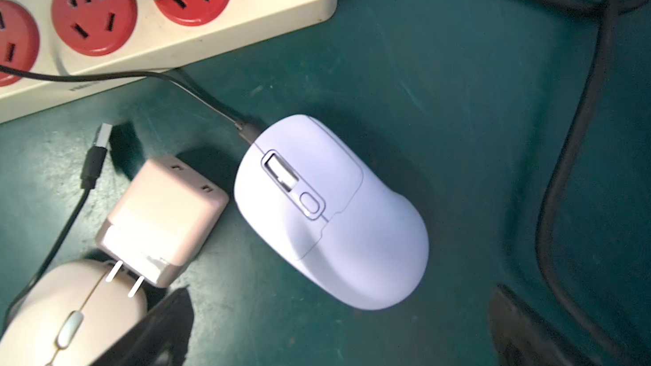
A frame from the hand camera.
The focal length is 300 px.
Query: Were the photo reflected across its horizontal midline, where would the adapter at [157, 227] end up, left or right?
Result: left
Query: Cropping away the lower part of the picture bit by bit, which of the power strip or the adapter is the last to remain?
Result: the power strip
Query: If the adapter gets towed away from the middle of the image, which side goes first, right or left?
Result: left
